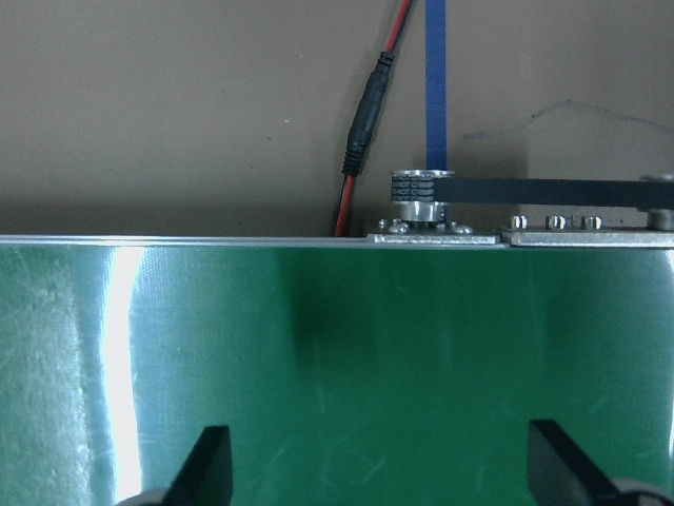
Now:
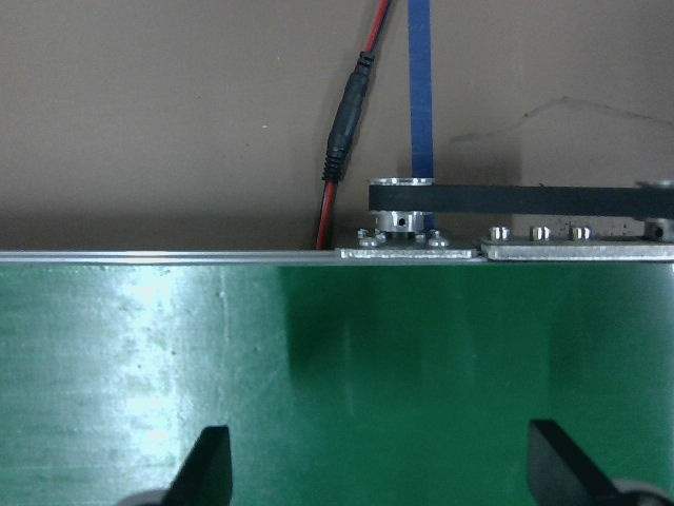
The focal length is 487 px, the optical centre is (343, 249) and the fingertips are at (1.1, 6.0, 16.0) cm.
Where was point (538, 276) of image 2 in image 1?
[560, 261]
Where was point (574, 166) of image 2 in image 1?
[576, 163]
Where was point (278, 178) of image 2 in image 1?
[299, 170]
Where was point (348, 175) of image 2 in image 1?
[366, 169]
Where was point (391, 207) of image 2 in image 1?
[413, 197]
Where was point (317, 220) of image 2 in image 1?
[336, 212]
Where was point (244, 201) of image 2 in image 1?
[265, 192]
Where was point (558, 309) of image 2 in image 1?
[576, 293]
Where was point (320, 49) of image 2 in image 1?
[342, 48]
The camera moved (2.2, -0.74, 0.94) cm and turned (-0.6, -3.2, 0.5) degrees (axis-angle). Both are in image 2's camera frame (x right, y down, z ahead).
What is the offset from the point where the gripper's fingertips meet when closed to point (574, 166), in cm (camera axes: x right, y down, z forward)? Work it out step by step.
Match in image 1: (576, 163)
Lens distortion: small
Corrected for the turn = (576, 163) rotated by (0.6, 3.2, -0.5) degrees = (610, 153)
Shift in x = 610 - 574 = 36 px
Pixels from centre = 610 - 343 = 267 px
Depth = (focal length · move right - pixels from centre · move ahead) / shift = (487 · 2.2 - 267 · 0.94) / 36 = (1071.4 - 250.98) / 36 = 820.42 / 36 = 22.8 cm
Right of the camera = (x - centre x) · depth / focal length = (574 - 343) · 22.8 / 487 = 10.8 cm
Down from the camera = (y - centre y) · depth / focal length = (166 - 249) · 22.8 / 487 = -3.9 cm
From the fingertips = (right, down, depth) - fingertips = (10.8, -3.9, 22.8) - (1.1, 6.0, 16.0) = (9.7, -9.9, 6.8) cm
Between the fingers? no
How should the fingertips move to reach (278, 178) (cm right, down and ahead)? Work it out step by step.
Match in image 1: (299, 170)
Lens distortion: small
Corrected for the turn = (299, 170) rotated by (0.6, 3.2, -0.5) degrees = (326, 165)
Shift in x = 326 - 278 = 48 px
Pixels from centre = 326 - 343 = -17 px
Depth = (focal length · move right - pixels from centre · move ahead) / shift = (487 · 2.2 - (-17) · 0.94) / 48 = (1071.4 - (-15.98)) / 48 = 1087.38 / 48 = 22.7 cm
Right of the camera = (x - centre x) · depth / focal length = (278 - 343) · 22.7 / 487 = -3.0 cm
Down from the camera = (y - centre y) · depth / focal length = (178 - 249) · 22.7 / 487 = -3.3 cm
From the fingertips = (right, down, depth) - fingertips = (-3.0, -3.3, 22.7) - (1.1, 6.0, 16.0) = (-4.1, -9.3, 6.7) cm
Between the fingers? no
